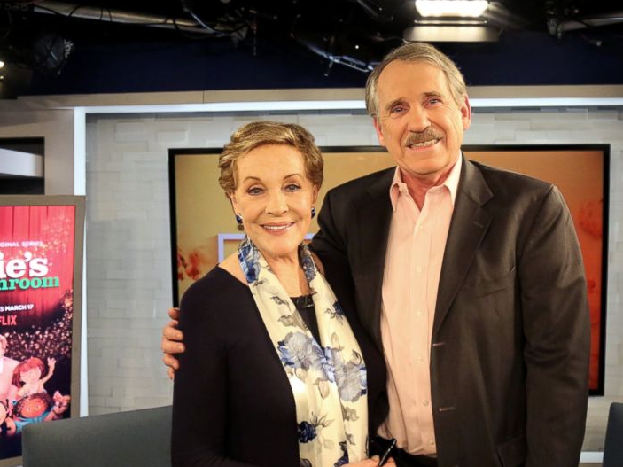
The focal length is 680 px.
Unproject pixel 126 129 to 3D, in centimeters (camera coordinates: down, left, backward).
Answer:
(-68, 121, -459)

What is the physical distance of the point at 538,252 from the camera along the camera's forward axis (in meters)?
1.58

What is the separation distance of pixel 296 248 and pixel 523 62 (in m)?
2.76

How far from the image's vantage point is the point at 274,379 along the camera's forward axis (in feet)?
5.01

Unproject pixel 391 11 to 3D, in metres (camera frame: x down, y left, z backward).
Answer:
(-0.89, -0.32, -2.74)

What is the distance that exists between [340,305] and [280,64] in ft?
8.57

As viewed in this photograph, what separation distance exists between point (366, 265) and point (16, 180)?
3405mm

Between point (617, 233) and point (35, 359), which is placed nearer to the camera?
point (35, 359)

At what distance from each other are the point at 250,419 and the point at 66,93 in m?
3.26

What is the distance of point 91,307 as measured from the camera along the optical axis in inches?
183

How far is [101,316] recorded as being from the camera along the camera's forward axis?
4634 mm

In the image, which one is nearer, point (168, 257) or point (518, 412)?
point (518, 412)

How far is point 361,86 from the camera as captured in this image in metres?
3.96

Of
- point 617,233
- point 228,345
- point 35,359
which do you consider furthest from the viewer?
point 617,233

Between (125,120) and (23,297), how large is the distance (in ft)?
4.97

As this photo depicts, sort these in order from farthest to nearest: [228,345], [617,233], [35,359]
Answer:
[617,233] → [35,359] → [228,345]

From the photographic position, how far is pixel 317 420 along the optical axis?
156 cm

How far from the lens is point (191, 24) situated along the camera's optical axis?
3.89m

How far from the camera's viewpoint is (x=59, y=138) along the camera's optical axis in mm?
4226

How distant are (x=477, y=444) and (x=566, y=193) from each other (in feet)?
9.51

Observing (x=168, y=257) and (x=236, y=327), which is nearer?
(x=236, y=327)

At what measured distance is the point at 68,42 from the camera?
147 inches

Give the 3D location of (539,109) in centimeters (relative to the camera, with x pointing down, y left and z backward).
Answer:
(-78, -143, -423)
